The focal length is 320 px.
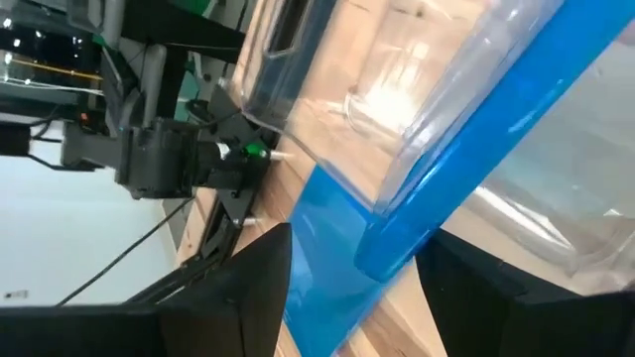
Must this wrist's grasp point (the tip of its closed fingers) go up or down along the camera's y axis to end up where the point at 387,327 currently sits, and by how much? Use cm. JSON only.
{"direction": "down", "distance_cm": 10.2}

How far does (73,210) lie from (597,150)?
12.434 ft

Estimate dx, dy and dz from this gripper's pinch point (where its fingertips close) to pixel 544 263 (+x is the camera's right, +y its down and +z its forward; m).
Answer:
(0.116, 0.029, 0.073)

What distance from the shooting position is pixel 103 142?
16.13 inches

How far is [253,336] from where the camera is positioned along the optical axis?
0.214ft

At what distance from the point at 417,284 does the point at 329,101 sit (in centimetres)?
19.6

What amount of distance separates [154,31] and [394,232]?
2.423ft

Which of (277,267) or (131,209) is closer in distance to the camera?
(277,267)

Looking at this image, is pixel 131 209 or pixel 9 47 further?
pixel 131 209

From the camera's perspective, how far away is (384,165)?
0.902 feet

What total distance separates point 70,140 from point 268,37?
1.000 ft

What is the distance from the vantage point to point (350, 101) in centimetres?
31.1

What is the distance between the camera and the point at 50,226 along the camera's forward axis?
2.81 meters

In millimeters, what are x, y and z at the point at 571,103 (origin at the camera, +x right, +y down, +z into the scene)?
(137, -43, 176)

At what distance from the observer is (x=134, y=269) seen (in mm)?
3029

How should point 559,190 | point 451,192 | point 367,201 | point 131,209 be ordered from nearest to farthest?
point 451,192, point 559,190, point 367,201, point 131,209

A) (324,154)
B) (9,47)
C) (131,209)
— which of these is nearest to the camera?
(324,154)

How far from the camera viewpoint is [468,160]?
0.254 ft

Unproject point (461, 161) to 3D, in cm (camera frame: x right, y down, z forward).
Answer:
(3.4, -0.5, 7.8)

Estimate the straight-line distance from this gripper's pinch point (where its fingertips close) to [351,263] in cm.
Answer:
18.9

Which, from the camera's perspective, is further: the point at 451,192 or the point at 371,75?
the point at 371,75

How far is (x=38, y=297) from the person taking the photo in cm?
242.7

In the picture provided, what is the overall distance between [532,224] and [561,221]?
0.047ft

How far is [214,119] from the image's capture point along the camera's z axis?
497 millimetres

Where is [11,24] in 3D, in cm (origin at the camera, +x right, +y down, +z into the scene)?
(-251.6, -126.2, 258.2)

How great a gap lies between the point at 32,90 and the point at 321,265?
362.0 centimetres

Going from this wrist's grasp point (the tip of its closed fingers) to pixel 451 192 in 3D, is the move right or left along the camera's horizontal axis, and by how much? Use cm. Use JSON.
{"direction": "right", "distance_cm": 2.2}
